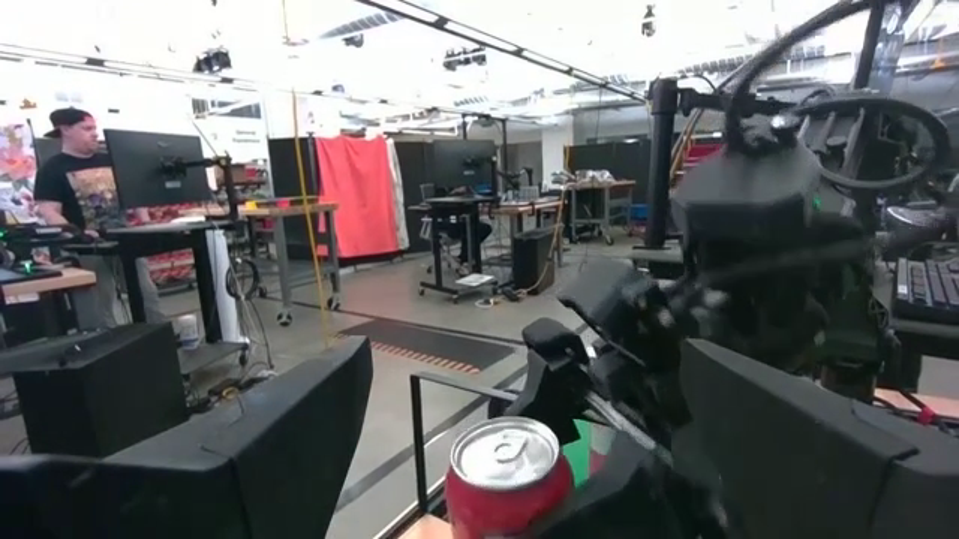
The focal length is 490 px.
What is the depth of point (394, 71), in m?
5.50
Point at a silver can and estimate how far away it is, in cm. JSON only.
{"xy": [504, 455], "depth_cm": 24.8}
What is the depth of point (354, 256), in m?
5.62
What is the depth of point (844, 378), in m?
0.60
